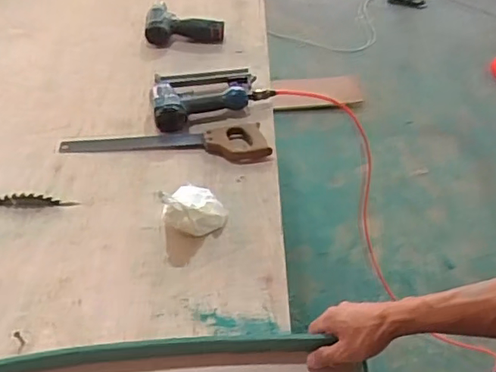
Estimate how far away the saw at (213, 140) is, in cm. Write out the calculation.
Edges: (59, 143), (268, 143)
Actual size: about 39.8 cm
Size in pixels = 268 - 59 = 209 px
Focal length: about 520 px
Depth = focal length * actual size / size in pixels = 520 * 39.8 / 209 = 99.0 cm
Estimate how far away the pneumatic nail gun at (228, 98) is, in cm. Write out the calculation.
Edges: (151, 104), (274, 95)
Actual size: about 26.1 cm
Size in pixels = sqrt((274 - 151)^2 + (104 - 95)^2) = 123 px
Depth = focal length * actual size / size in pixels = 520 * 26.1 / 123 = 110.3 cm
